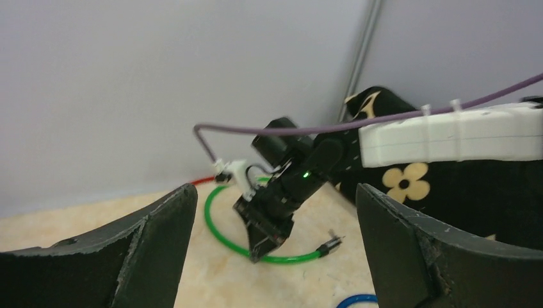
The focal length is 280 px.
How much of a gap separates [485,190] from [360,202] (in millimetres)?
526

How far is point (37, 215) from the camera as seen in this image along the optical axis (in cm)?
48.4

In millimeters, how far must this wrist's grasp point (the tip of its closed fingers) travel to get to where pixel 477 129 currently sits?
266

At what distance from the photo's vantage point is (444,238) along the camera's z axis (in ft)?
0.25

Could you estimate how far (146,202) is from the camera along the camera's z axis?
0.58 m

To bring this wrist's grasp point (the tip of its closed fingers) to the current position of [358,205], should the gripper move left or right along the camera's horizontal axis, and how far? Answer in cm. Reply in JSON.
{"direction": "right", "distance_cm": 4.2}

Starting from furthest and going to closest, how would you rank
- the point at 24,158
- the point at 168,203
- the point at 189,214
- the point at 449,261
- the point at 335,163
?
1. the point at 24,158
2. the point at 335,163
3. the point at 189,214
4. the point at 168,203
5. the point at 449,261

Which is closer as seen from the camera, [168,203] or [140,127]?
[168,203]

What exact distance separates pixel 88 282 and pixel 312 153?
1.053 ft

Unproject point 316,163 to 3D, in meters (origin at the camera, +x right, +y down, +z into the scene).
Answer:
(0.053, 0.012, 0.368)

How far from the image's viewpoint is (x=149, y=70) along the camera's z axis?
545 mm

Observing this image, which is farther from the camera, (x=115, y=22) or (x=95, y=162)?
(x=95, y=162)

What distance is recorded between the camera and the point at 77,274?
6.0 cm

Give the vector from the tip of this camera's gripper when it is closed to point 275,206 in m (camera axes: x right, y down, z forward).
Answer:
(-0.001, 0.061, 0.273)

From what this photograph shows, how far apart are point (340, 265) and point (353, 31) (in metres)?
0.69

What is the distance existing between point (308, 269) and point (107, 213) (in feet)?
1.30

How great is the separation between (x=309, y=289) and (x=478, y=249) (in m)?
0.45

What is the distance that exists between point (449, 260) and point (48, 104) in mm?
599

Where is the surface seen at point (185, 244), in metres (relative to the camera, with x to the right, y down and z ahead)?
(-0.042, 0.042, 0.129)

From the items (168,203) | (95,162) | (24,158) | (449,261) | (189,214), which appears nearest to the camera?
(449,261)

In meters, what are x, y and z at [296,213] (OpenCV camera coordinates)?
(0.048, 0.142, 0.664)

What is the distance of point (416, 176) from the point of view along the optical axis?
1.988 ft

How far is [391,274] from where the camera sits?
10.1 cm

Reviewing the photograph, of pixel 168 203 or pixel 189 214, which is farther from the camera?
pixel 189 214

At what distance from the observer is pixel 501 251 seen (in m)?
0.06

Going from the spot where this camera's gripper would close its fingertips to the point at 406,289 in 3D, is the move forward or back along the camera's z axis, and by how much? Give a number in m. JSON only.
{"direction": "back", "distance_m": 0.060}

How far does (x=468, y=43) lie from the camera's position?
681 millimetres
